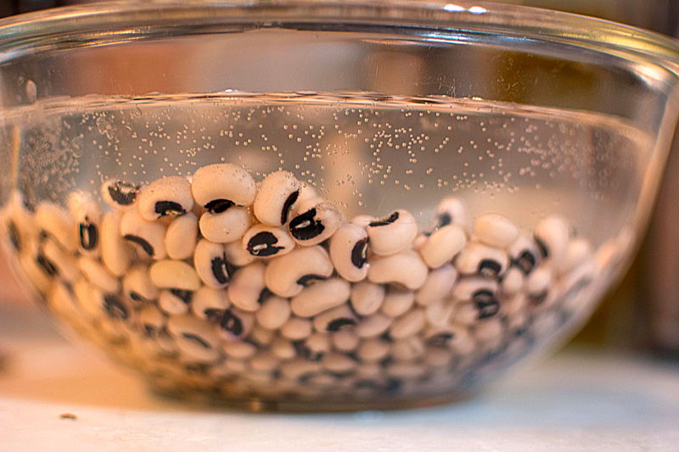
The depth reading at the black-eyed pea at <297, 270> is six inches.
